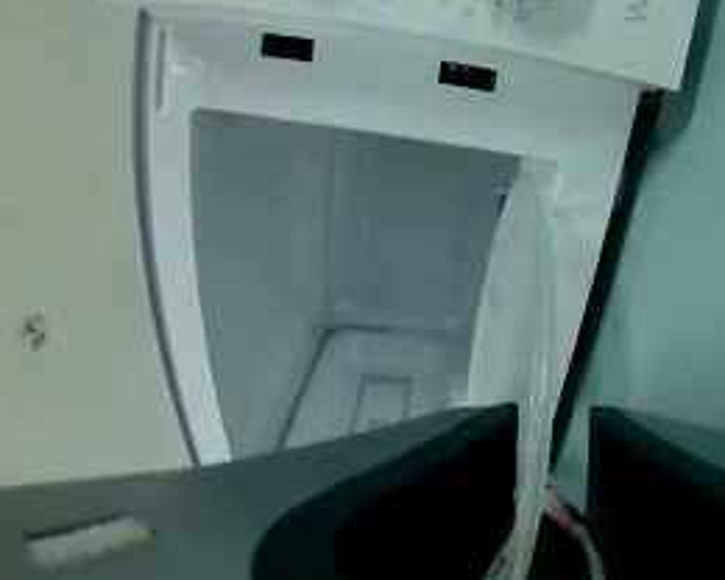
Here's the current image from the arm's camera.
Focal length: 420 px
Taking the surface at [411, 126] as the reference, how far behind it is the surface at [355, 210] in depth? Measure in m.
0.312 metres
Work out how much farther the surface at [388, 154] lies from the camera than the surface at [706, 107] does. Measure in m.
0.337 metres
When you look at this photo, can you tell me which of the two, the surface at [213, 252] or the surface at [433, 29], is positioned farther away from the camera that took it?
the surface at [213, 252]
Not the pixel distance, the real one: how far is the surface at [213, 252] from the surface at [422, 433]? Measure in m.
0.187 metres
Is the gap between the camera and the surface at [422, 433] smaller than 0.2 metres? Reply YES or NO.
YES
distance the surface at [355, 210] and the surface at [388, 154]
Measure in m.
0.074 metres
